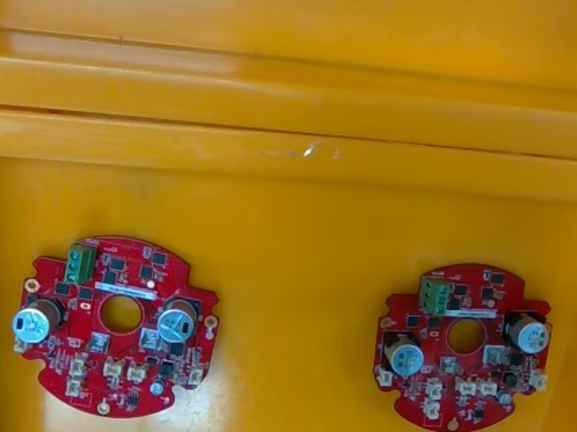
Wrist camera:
Determine the physical width of the boards at pixel (132, 364). Round it. Write numbers in words.
nine centimetres

Say the depth of the boards at pixel (132, 364). Round it. Write numbers in words.
twenty-six centimetres

